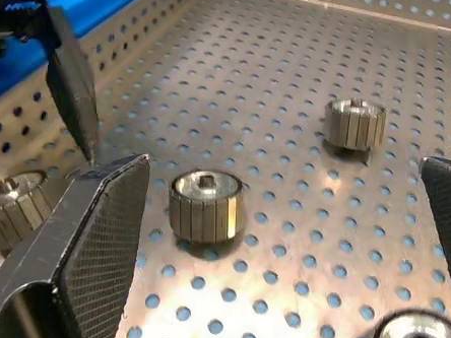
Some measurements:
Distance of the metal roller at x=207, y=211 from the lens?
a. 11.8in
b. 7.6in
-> b
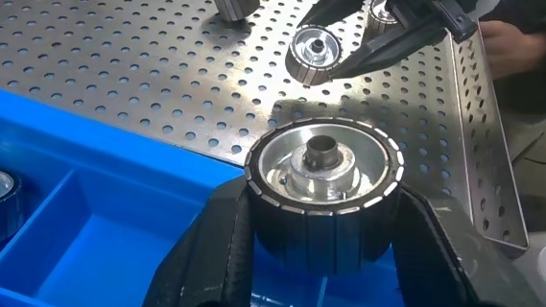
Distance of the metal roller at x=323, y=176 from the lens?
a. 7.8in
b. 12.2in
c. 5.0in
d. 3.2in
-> d
